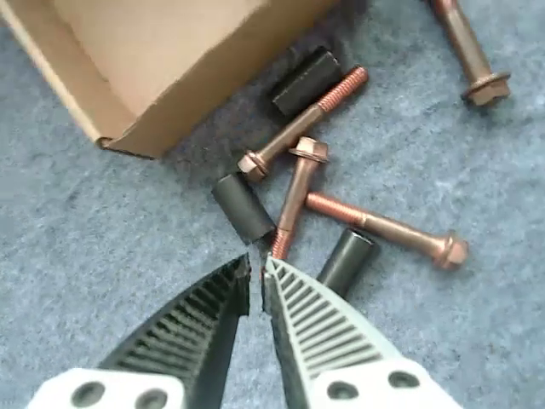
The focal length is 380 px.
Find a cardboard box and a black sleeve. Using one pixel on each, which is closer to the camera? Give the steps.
Cardboard box: at (171, 60), depth ≈ 20.8 cm
Black sleeve: at (243, 207), depth ≈ 18.5 cm
Depths: 18.5 < 20.8
Closer: black sleeve
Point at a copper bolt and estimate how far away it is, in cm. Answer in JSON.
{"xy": [294, 192], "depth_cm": 18.5}
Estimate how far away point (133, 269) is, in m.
0.214
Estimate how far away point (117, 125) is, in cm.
18.2
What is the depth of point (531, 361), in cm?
17.3
